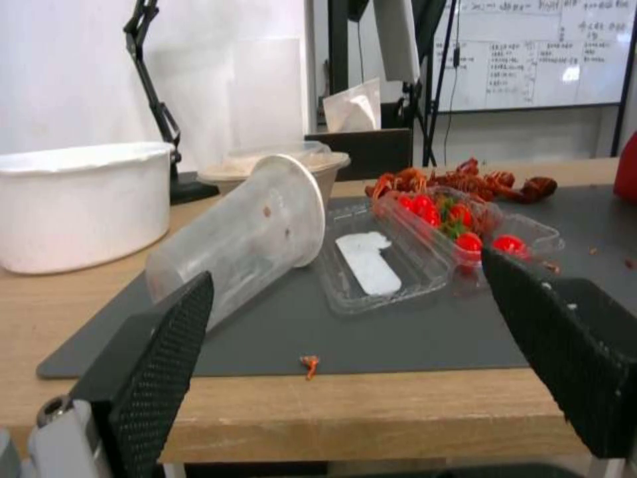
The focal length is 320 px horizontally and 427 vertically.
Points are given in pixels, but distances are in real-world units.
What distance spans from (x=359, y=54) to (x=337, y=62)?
1.597 meters

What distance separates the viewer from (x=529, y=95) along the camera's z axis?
2457 millimetres

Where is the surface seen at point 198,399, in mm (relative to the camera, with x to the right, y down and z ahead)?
(-70, 69, 188)

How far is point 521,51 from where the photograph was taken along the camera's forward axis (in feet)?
7.777

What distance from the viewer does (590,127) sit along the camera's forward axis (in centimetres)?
275.6

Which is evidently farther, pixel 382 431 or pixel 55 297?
pixel 55 297

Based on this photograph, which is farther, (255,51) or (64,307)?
(255,51)

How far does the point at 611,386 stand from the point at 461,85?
270.9 cm

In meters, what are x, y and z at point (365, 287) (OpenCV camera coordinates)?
(0.042, 0.030, 0.286)

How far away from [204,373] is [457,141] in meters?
2.898

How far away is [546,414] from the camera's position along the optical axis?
0.165 metres

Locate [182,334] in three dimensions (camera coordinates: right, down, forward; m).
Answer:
(-0.039, 0.020, 0.094)

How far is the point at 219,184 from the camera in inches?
15.66

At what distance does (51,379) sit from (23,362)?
3.9 cm

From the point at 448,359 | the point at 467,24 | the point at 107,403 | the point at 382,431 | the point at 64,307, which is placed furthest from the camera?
the point at 467,24

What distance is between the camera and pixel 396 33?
4.172ft

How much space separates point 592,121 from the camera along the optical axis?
273.8 cm

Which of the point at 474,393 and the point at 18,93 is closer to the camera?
the point at 474,393

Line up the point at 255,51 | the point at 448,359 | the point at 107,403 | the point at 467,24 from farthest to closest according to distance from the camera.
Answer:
the point at 467,24 → the point at 255,51 → the point at 448,359 → the point at 107,403

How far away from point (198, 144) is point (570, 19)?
9.290 ft

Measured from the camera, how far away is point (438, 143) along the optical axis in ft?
8.895

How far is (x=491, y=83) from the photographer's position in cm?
241.6

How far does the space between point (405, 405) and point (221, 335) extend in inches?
5.37
